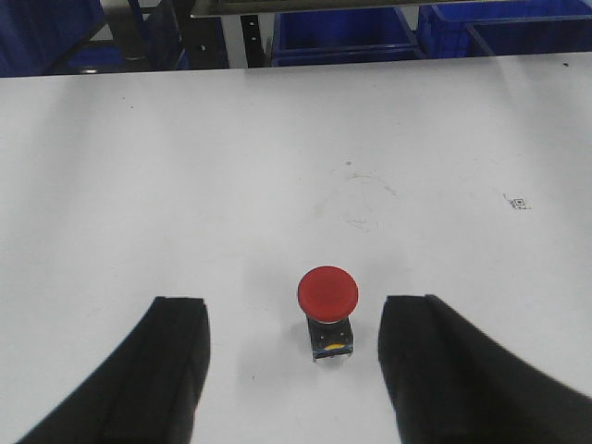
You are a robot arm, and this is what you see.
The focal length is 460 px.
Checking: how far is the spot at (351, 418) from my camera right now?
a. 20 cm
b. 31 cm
b. 31 cm
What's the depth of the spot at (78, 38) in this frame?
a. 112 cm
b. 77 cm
b. 77 cm
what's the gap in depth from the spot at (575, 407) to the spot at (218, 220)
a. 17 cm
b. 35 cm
b. 35 cm
